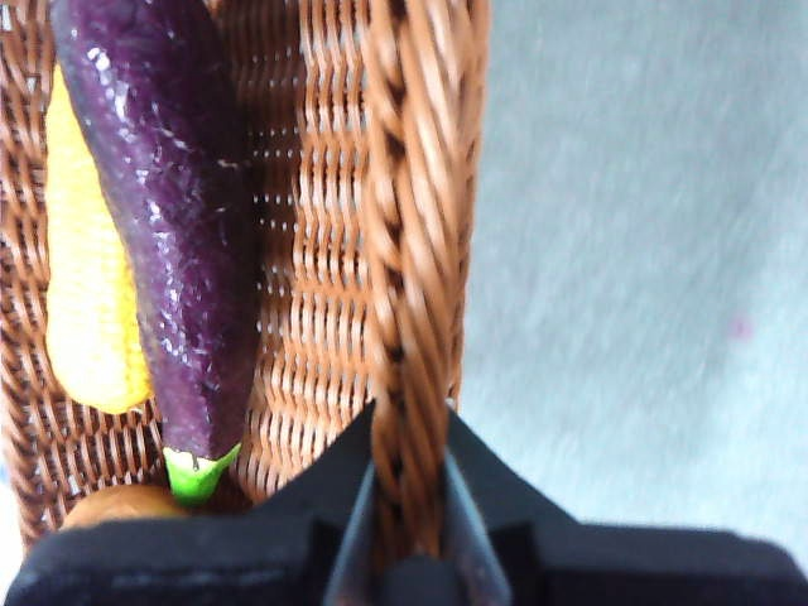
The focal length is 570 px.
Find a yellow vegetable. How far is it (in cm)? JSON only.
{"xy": [86, 303], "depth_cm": 18.9}
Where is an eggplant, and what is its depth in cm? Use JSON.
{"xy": [171, 215], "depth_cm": 15.3}
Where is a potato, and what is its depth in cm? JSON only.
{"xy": [120, 505], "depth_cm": 21.1}
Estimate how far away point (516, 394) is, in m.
0.320
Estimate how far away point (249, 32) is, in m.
0.184
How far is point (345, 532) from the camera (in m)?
0.061
